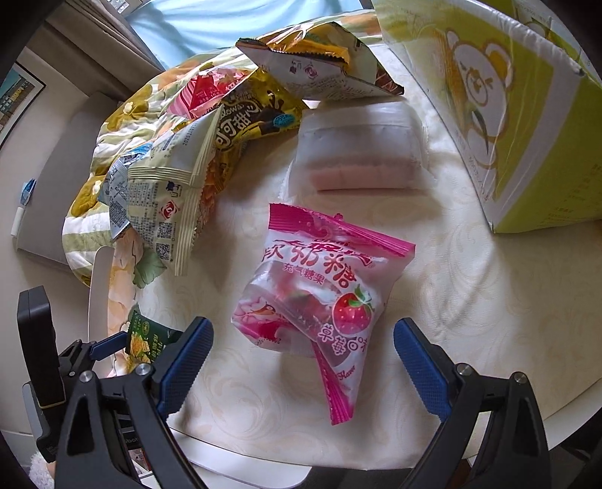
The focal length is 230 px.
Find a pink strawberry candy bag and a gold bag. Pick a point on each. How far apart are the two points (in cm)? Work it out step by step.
Pink strawberry candy bag: pixel (320, 297), depth ≈ 10.0 cm
Gold bag: pixel (312, 68), depth ≈ 12.0 cm
Offset in the image plane ≈ 14.9 cm
Depth offset = 12.0 - 10.0 = 2.0 cm
Total distance = √(offset in the image plane² + depth offset²) = √(14.9² + 2.0²) = 15.0 cm
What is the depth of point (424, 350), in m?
0.080
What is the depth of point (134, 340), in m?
0.183
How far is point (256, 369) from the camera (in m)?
0.143
